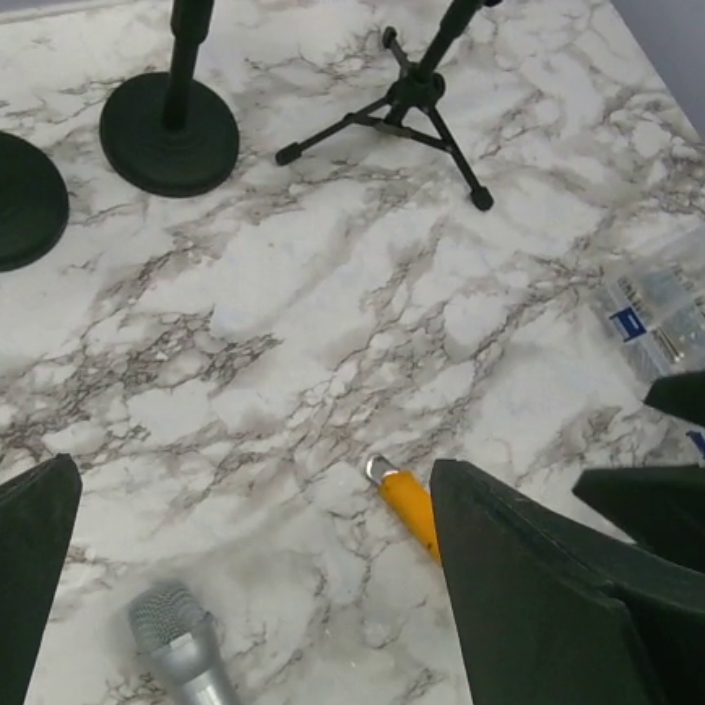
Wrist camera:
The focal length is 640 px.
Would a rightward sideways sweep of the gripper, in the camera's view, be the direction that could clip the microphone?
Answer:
no
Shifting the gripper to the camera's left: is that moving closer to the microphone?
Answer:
yes
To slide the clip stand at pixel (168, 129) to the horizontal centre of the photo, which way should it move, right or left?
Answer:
right
